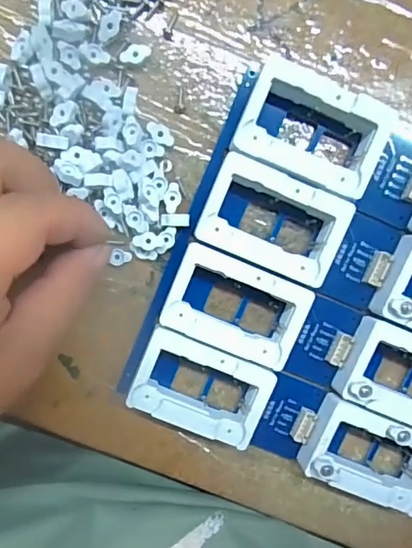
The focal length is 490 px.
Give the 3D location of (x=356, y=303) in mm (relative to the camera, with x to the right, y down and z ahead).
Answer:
(72, 15, 238)

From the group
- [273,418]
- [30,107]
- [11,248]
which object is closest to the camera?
[11,248]

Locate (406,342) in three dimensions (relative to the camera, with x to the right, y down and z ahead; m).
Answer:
(0.091, 0.032, 0.224)

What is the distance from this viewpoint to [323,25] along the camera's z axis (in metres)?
0.231

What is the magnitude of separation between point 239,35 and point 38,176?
113 millimetres

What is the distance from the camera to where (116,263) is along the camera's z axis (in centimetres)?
22.7

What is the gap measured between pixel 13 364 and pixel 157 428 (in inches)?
3.57

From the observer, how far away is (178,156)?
231 millimetres

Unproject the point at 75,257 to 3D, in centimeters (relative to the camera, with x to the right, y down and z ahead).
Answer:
(-5.2, -0.7, 19.4)

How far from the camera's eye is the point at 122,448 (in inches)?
9.46

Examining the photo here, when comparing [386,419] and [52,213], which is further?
[386,419]

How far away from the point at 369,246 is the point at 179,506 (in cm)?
15.5

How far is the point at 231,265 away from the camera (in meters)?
0.220

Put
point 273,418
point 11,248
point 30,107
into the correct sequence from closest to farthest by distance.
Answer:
point 11,248
point 30,107
point 273,418

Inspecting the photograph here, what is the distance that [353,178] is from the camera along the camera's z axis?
220 mm

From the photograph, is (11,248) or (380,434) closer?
(11,248)

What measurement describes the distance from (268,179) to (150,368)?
97 millimetres

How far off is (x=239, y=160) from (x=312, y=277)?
0.197ft

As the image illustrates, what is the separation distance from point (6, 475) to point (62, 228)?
168 mm

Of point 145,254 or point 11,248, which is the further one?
point 145,254

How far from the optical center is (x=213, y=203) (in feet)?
0.703

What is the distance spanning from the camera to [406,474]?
243mm

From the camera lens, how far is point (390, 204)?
0.770 ft
